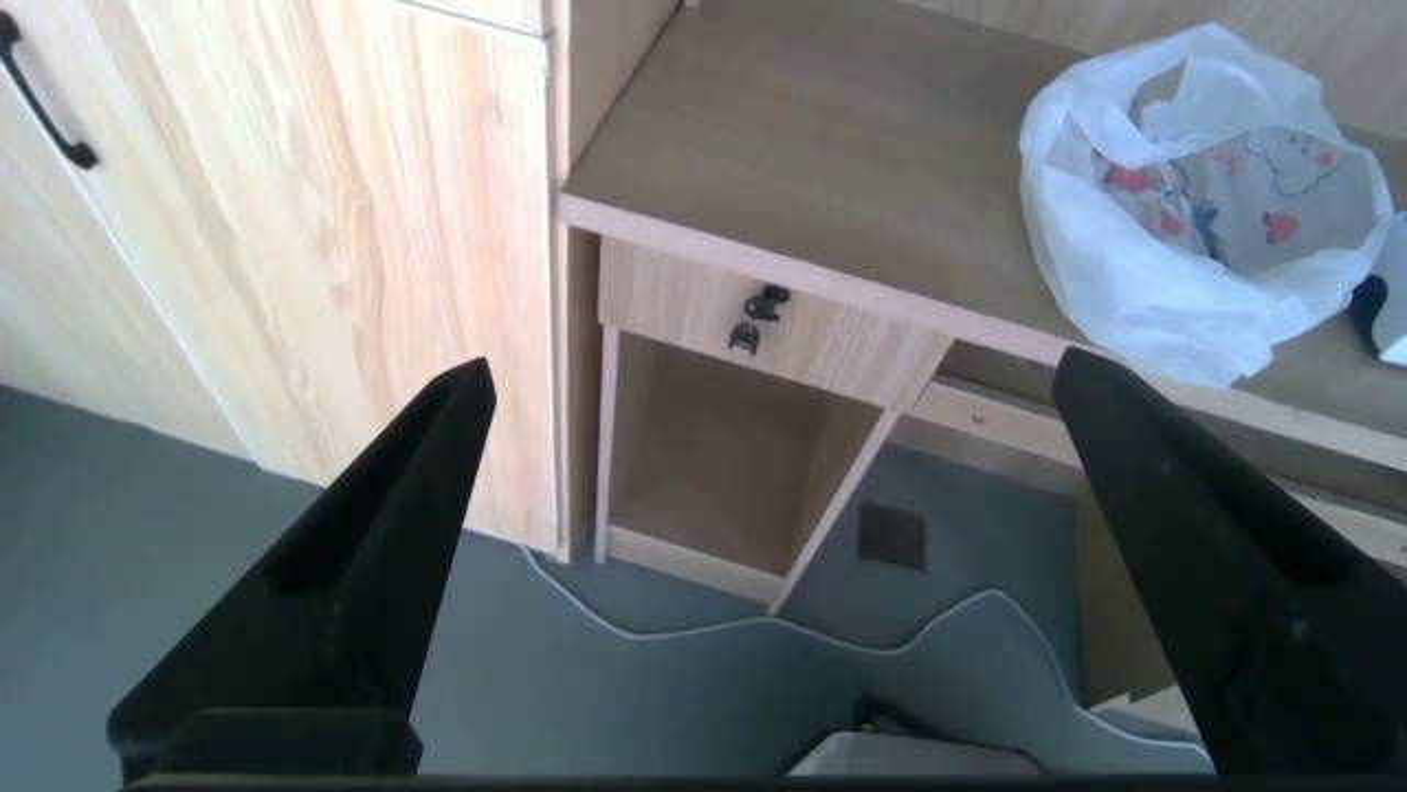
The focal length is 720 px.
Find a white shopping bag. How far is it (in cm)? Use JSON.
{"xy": [1210, 205], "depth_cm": 63.8}
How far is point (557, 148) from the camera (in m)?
0.519
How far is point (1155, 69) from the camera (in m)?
0.605
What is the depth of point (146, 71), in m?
0.539
